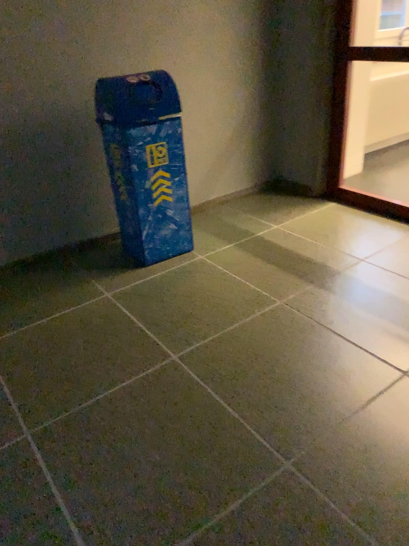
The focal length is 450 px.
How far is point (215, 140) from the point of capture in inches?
138

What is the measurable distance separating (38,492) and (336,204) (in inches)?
113

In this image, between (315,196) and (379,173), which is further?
(379,173)

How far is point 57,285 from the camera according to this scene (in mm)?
2717

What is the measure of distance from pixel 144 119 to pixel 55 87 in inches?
25.0

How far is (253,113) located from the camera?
11.9ft

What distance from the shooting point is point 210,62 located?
3.24 meters

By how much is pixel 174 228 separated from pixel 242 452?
5.27 feet

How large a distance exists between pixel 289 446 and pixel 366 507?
1.02 ft

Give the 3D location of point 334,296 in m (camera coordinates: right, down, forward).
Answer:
(0.70, 0.16, 2.41)

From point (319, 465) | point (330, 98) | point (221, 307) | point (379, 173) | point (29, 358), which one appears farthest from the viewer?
point (379, 173)

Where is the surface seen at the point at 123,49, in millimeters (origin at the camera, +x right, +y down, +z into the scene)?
(-503, -1368, 2838)

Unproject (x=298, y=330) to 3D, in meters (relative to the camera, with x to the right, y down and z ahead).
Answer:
(0.46, 0.31, 2.18)

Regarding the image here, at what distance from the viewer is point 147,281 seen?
269 cm

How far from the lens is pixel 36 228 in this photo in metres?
2.93

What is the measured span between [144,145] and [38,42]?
2.72 ft

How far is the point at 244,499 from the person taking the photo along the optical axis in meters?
1.44

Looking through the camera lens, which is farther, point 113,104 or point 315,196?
point 315,196

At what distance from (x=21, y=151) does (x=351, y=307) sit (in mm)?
2089

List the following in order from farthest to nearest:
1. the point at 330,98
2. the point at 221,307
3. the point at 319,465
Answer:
the point at 330,98 → the point at 221,307 → the point at 319,465

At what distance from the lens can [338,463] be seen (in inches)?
60.0

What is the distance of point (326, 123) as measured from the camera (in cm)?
344

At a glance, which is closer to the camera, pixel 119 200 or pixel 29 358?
pixel 29 358
